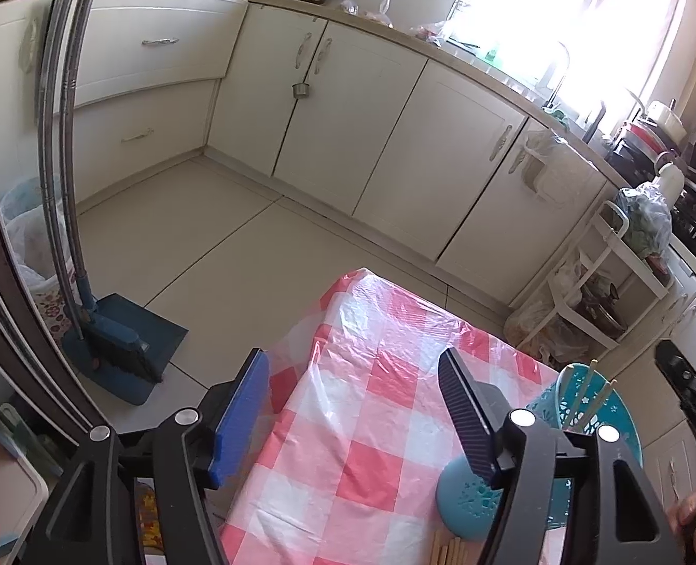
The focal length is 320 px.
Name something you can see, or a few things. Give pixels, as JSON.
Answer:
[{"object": "teal perforated utensil holder", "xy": [613, 418]}]

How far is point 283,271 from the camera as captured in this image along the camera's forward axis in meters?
0.99

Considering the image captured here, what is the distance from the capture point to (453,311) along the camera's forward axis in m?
1.18

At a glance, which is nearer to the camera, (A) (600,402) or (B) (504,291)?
(A) (600,402)

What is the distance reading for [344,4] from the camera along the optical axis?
850 millimetres

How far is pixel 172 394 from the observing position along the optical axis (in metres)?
0.60

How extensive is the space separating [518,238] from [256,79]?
114.1cm

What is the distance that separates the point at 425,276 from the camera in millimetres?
1263

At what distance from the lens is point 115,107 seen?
2.136 feet

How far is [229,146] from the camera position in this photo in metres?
1.21

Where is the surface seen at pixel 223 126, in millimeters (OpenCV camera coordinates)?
(-527, -652, 1154)

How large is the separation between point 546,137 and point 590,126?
2.072 feet

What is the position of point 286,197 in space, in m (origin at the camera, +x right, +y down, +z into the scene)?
(-0.256, -0.353, 1.280)

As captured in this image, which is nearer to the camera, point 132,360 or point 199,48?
point 132,360

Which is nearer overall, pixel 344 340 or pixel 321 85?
pixel 344 340

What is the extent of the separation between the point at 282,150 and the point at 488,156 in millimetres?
762

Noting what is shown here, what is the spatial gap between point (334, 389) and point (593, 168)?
3.084ft

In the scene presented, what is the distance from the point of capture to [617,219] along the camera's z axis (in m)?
0.70
